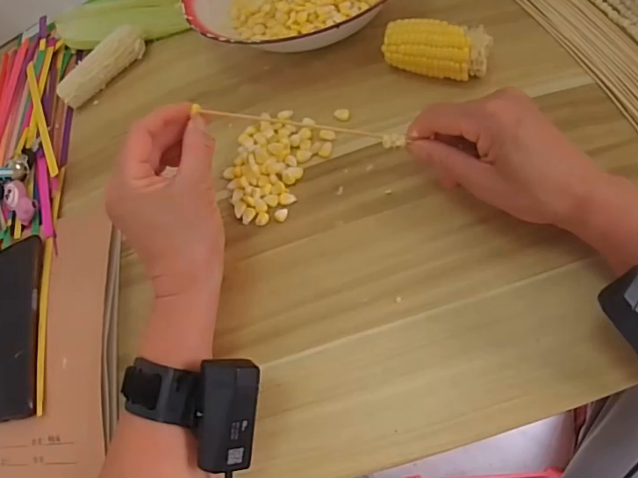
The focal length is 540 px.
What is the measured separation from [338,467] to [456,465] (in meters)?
0.75

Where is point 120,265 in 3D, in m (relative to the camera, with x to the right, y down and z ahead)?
(-0.166, 0.018, 0.430)

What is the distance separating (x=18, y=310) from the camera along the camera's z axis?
1.383 ft

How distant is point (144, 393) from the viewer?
0.31m

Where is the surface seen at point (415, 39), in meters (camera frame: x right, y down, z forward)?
(0.074, -0.160, 0.401)

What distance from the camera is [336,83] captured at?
45.0 centimetres

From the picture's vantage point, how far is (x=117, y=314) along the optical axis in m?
0.41

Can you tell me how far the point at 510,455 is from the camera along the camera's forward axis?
93.2cm

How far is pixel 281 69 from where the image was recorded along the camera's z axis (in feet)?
1.54

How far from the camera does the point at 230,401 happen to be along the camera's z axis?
0.30 meters

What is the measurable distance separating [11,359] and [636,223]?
1.595 ft

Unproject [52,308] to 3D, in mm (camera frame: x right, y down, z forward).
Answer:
(-229, 52, 419)

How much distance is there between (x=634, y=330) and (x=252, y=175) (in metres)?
0.29

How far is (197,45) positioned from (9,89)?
0.24 m

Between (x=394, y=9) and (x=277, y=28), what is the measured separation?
4.46 inches

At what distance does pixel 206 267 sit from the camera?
333mm

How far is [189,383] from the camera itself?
1.039 ft
